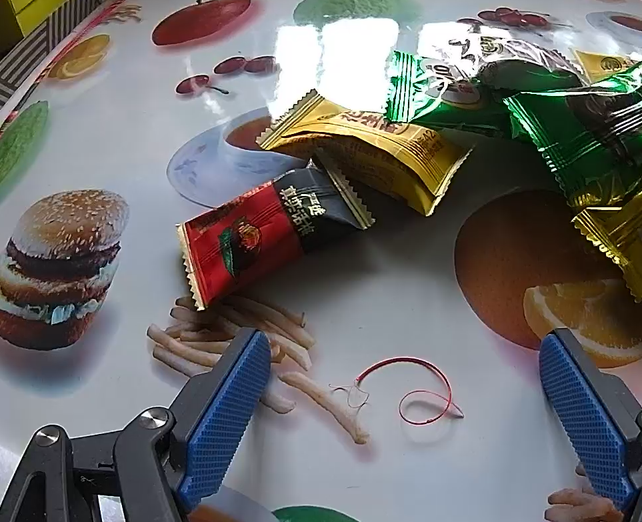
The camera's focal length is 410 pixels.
Compute the depth of point (60, 173) in camera coordinates.
Answer: roughly 0.197m
Point (512, 277) — depth?
Answer: roughly 0.126m
Give the depth of point (427, 449) relative to the camera.
Answer: roughly 0.105m
From where this photo was taken, how far away is point (207, 112)?
Answer: roughly 0.200m
Of the two, point (581, 377) and point (459, 237), which one is farther back?
Answer: point (459, 237)
I want to know how far point (65, 66) is from the camera.
Answer: roughly 0.281m
Q: distance between point (512, 277) and point (60, 173)?
Answer: roughly 0.233m
Find the distance between point (581, 377) and point (459, 237).
Answer: roughly 0.069m
